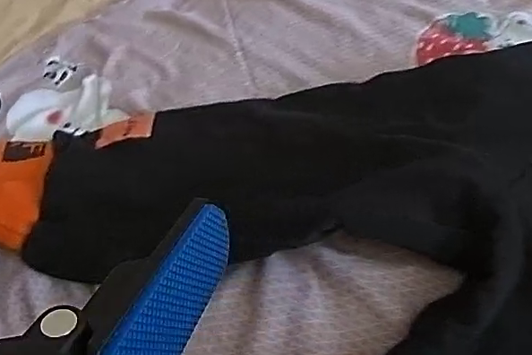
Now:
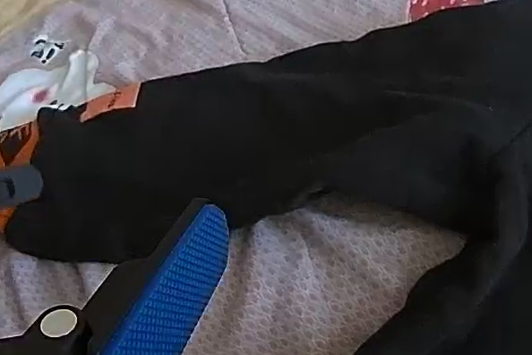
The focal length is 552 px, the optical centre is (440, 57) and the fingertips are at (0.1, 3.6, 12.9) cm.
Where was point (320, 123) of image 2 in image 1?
[328, 162]
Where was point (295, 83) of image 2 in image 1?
[304, 122]
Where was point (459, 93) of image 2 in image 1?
[459, 139]
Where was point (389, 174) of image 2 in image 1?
[393, 213]
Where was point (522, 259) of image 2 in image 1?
[516, 296]
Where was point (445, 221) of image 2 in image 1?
[445, 259]
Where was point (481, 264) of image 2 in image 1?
[478, 299]
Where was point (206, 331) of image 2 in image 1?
[219, 351]
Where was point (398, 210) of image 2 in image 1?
[401, 248]
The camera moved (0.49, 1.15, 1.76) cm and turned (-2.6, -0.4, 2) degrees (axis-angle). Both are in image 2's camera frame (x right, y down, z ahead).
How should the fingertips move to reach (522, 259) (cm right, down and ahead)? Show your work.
In image 1: (516, 296)
Lens distortion: too large to triangulate
Estimated depth ≈ 20.6 cm
Right of the camera ≈ 3.2 cm
Down from the camera ≈ 8.0 cm
Offset = (right, down, depth) − fingertips = (3.2, 8.0, 20.6) − (0.1, 3.6, 12.9) = (3.1, 4.4, 7.7) cm
Would the fingertips close on that exact spot? no
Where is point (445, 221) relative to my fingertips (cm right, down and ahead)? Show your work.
In image 1: (445, 259)
Lens distortion: too large to triangulate
Estimated depth ≈ 21.9 cm
Right of the camera ≈ 0.2 cm
Down from the camera ≈ 6.7 cm
Offset = (right, down, depth) − fingertips = (0.2, 6.7, 21.9) − (0.1, 3.6, 12.9) = (0.1, 3.1, 9.0) cm
Would the fingertips close on that exact spot? no
